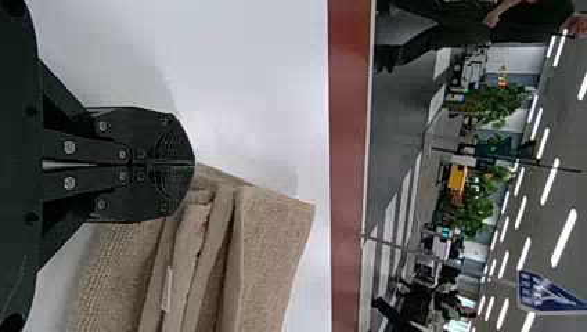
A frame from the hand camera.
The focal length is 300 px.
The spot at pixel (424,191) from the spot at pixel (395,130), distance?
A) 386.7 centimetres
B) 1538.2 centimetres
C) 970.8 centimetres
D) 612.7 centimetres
A
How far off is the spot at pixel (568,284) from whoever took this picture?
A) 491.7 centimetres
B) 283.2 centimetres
A
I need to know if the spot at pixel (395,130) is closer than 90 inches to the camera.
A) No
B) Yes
A
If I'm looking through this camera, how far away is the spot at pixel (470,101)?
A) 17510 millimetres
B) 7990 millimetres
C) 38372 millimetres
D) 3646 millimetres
B
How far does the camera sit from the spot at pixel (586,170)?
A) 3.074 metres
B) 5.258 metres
B
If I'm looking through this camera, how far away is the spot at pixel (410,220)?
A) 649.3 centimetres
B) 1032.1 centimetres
A
